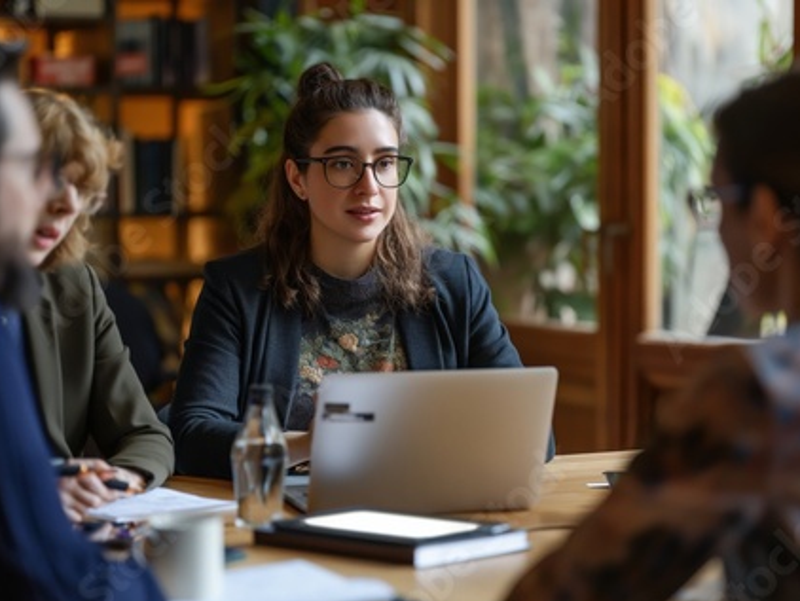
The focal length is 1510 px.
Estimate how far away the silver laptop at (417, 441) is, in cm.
215.0
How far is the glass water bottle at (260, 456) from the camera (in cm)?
215.8
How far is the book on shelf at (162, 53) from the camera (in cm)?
594.1
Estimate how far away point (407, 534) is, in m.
1.952
